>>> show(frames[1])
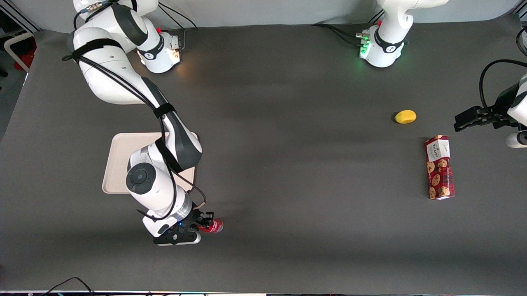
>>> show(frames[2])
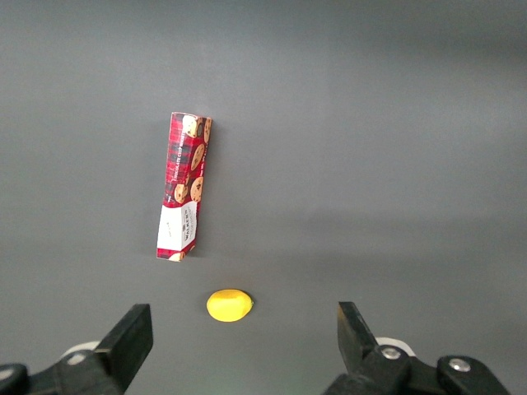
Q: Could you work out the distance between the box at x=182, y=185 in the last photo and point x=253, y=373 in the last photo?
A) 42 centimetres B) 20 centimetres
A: A
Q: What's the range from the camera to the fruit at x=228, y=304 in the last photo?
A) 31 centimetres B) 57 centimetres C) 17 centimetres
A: B
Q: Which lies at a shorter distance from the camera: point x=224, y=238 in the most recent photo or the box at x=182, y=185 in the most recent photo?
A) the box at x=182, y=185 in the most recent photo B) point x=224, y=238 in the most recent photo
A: A
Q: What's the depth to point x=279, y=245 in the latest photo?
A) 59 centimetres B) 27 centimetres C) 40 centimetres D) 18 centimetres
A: A
